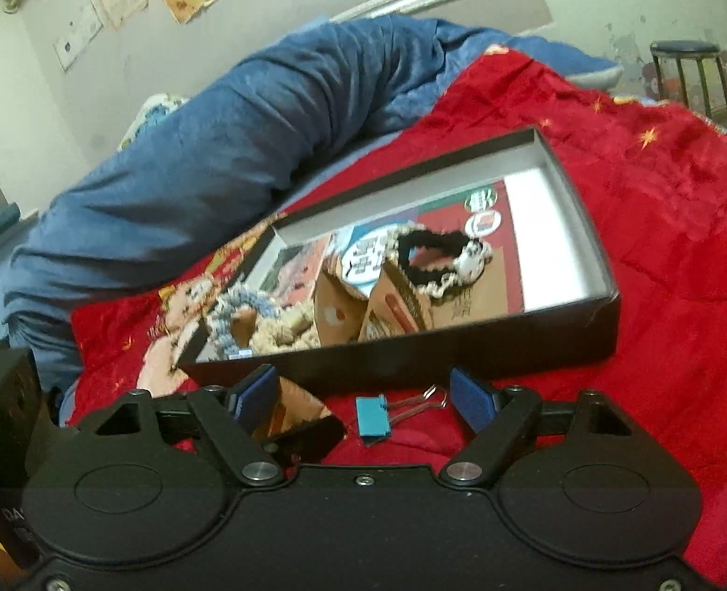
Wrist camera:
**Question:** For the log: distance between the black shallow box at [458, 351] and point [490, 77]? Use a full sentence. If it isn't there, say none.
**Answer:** The vector from the black shallow box at [458, 351] to point [490, 77] has a length of 49.8 centimetres.

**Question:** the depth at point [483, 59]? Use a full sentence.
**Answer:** In camera coordinates, point [483, 59] has a depth of 46.6 centimetres.

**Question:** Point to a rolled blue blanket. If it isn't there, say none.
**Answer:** [226, 146]

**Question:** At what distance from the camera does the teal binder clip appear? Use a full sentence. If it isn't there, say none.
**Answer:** The picture puts the teal binder clip at a depth of 17.1 centimetres.

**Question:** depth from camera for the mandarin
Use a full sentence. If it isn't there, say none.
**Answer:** none

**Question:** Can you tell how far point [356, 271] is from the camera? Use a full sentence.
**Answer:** Relative to the camera, point [356, 271] sits at a depth of 29.4 centimetres.

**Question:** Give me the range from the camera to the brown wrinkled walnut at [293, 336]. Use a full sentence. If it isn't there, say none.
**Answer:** none

